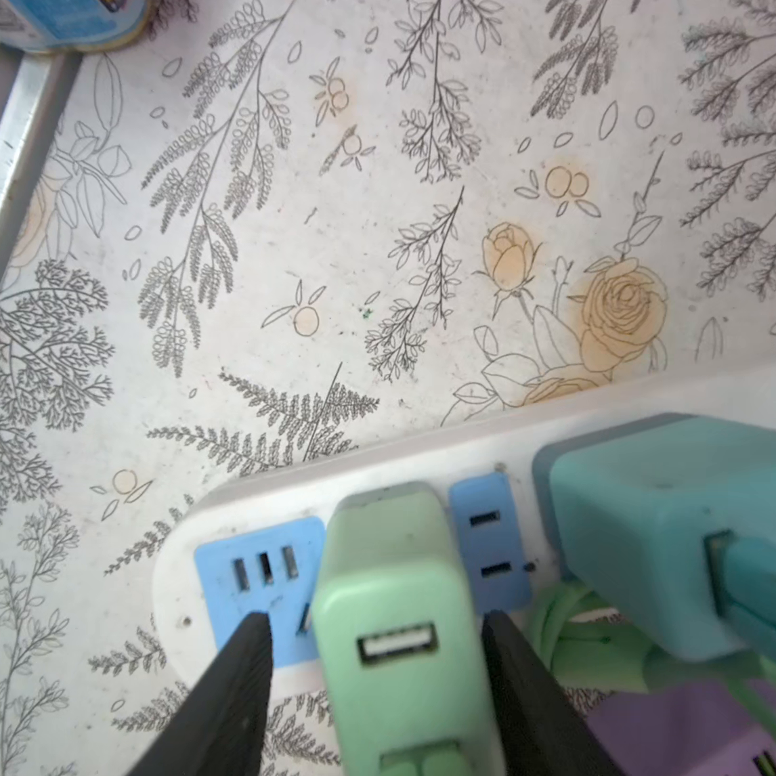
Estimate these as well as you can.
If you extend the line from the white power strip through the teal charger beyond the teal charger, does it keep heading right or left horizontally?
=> Right.
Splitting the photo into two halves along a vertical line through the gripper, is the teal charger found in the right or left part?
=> Right.
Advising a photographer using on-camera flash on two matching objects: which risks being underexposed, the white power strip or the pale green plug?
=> The white power strip.
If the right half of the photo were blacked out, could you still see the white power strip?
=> No.
